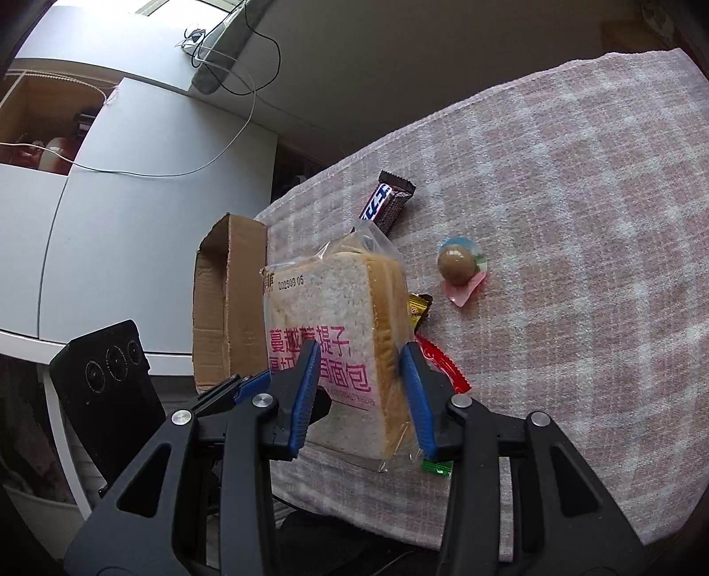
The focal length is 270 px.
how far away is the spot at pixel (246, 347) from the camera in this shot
About 31.4 centimeters.
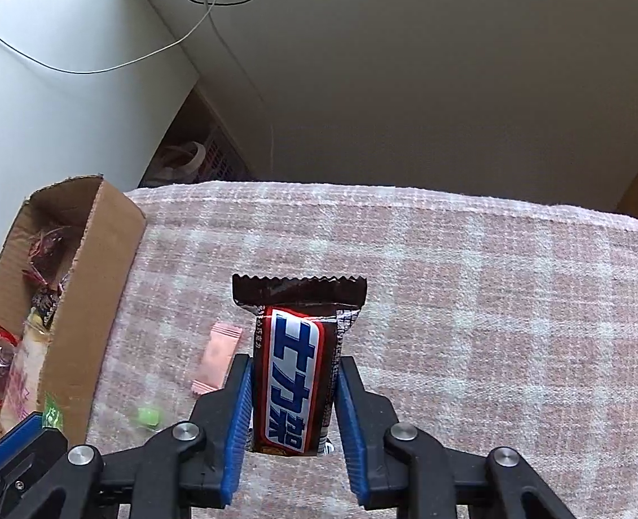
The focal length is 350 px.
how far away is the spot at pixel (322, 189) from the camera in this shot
About 24.8 centimeters.
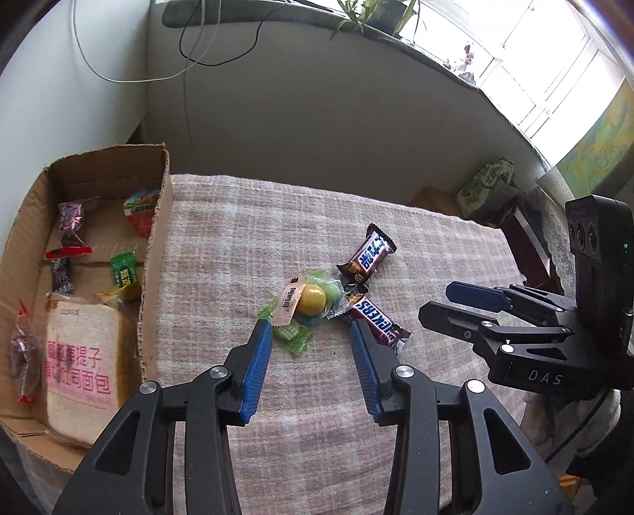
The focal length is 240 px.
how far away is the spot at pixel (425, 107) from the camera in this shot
About 52.8 centimeters.
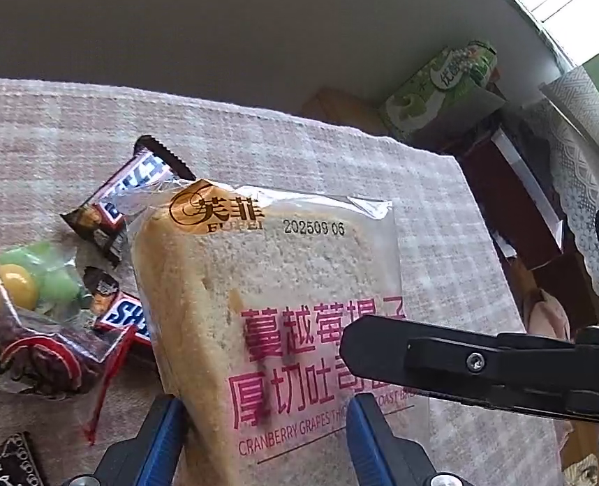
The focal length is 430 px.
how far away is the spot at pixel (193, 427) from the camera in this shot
About 10.0 centimeters.
